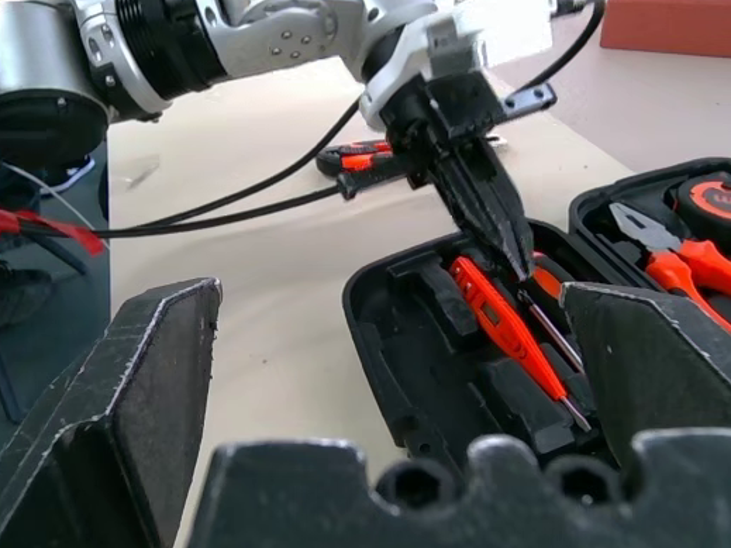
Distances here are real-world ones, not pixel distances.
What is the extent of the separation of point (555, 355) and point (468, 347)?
0.143ft

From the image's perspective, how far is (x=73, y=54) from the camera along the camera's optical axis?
10.94 inches

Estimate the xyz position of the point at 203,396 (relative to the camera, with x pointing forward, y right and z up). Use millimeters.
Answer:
(92, -27, -21)

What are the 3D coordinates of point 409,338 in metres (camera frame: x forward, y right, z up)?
(0.299, 0.023, -0.035)

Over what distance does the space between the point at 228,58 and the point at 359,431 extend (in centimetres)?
20.1

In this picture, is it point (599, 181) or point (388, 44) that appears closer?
point (388, 44)

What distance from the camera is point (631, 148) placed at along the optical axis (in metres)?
0.443

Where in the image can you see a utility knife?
(358,161)

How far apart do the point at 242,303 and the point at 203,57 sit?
0.474 feet

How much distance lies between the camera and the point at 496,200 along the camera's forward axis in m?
0.278

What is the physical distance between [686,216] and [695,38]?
13.24 inches

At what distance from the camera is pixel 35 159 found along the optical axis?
0.289 metres

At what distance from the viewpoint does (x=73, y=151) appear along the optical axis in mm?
295

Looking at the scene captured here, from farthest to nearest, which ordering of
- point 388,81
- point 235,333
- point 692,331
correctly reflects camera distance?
point 235,333 → point 388,81 → point 692,331

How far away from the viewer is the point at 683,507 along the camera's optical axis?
4.7cm

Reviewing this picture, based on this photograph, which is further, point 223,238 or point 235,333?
point 223,238

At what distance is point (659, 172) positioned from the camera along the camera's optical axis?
36.1 centimetres

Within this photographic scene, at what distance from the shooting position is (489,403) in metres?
0.262
